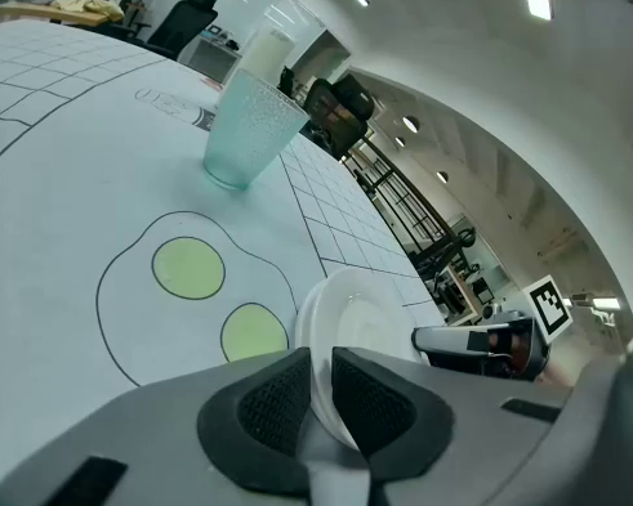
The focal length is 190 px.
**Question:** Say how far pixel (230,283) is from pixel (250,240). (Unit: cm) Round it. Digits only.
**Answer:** 5

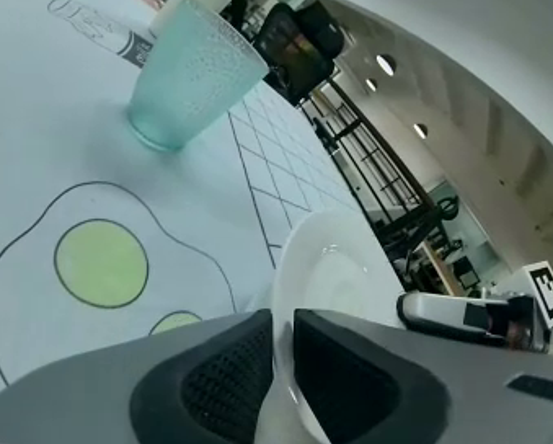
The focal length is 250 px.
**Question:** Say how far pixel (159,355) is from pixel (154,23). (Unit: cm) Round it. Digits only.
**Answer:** 40

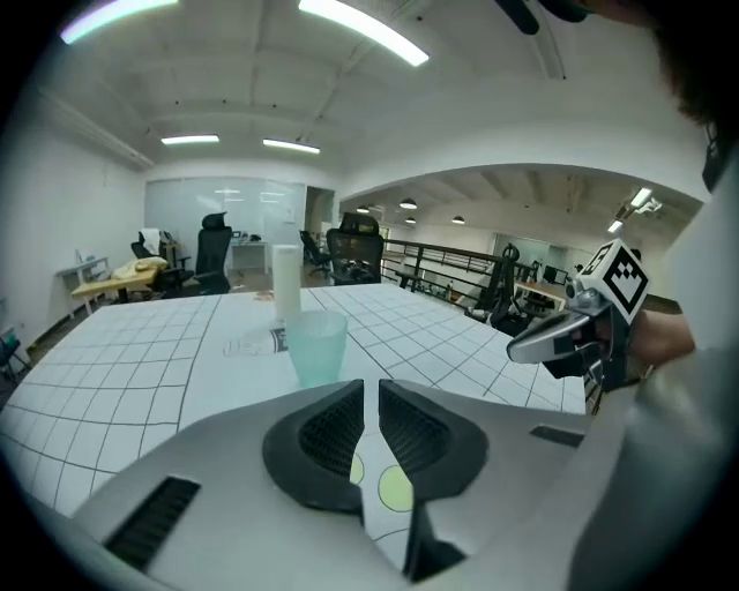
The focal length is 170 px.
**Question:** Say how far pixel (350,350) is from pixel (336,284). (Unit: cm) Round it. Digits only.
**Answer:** 74

